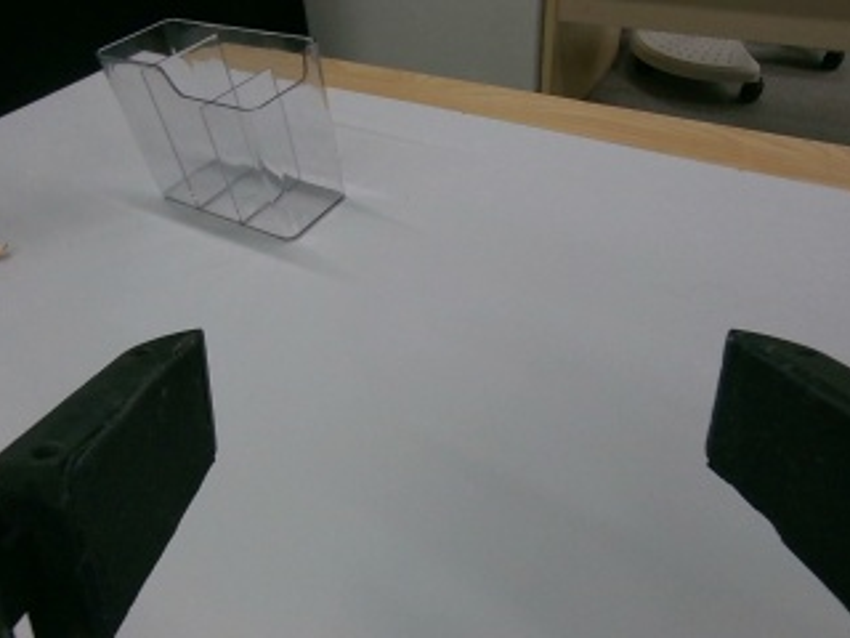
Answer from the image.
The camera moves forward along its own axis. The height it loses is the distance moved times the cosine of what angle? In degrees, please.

About 45°.

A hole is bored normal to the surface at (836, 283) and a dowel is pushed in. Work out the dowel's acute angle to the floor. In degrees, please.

About 90°.

